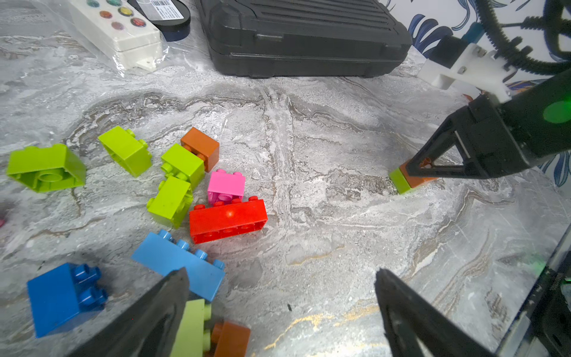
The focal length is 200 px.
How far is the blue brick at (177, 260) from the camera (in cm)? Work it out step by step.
True size: about 6.3 cm
Edge pixels: (143, 241), (220, 284)
Size in pixels = sqrt((220 - 143)^2 + (284 - 241)^2) = 88 px
Distance = focal length * true size / size in pixels = 200 * 6.3 / 88 = 14.3 cm
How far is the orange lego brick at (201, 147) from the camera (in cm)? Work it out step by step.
True size: about 2.2 cm
Edge pixels: (195, 154), (212, 138)
Size in pixels = sqrt((212 - 195)^2 + (154 - 138)^2) = 23 px
Distance = focal length * true size / size in pixels = 200 * 2.2 / 23 = 19.1 cm
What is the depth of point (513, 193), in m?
0.350
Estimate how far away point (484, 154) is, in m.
0.196
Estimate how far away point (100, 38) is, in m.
0.232
